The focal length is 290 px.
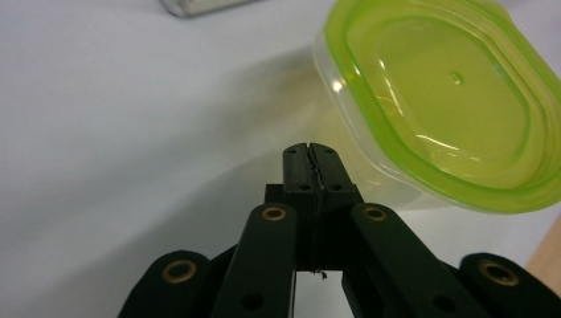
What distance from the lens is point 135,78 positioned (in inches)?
5.58

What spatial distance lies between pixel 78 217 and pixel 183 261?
0.077 m

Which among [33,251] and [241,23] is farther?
[241,23]

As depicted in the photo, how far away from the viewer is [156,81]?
0.144 meters

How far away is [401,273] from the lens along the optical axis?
0.173ft

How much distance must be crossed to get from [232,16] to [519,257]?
0.213 meters

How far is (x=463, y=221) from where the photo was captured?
15.5cm

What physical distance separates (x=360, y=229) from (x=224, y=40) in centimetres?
14.1

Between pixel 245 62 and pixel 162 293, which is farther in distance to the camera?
pixel 245 62

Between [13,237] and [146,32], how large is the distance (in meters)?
0.112

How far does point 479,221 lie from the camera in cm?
15.7

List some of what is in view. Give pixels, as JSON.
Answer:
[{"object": "lid", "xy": [449, 100]}]

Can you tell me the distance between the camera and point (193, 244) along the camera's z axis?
117 mm

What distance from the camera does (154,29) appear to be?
157 millimetres

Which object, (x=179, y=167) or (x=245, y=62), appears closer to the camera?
(x=179, y=167)

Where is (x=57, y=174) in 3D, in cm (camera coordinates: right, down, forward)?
(-9.0, 0.6, 11.5)

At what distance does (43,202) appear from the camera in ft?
0.361

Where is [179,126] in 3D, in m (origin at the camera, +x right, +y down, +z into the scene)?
(-0.048, -0.016, 0.137)
